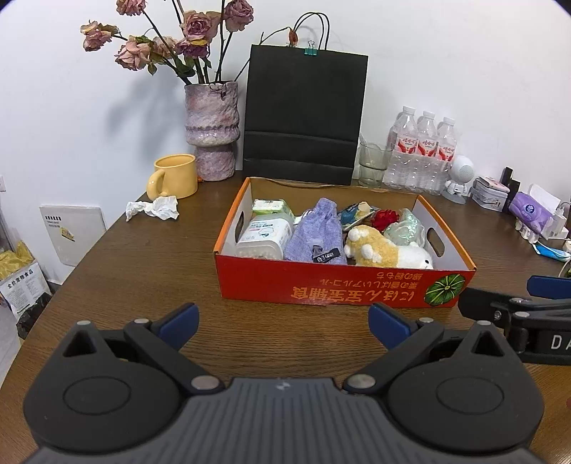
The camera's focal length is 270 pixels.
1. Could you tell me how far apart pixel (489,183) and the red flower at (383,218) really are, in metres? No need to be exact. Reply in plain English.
The distance of pixel (489,183) from the red flower at (383,218) is about 0.51 m.
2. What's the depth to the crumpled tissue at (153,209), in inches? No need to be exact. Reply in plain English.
Measured from the camera, the crumpled tissue at (153,209) is 19 in away.
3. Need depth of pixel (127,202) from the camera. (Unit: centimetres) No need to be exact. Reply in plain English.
From the viewpoint of this photo, pixel (127,202) is 80 cm away.
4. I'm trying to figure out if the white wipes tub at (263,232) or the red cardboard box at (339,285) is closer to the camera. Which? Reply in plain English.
Comparing the white wipes tub at (263,232) with the red cardboard box at (339,285), the nearer to the camera is the red cardboard box.
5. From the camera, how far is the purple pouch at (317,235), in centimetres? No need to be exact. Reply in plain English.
In this image, the depth of the purple pouch at (317,235) is roughly 40 cm.
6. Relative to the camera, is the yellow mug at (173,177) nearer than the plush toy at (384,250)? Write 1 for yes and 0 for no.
0
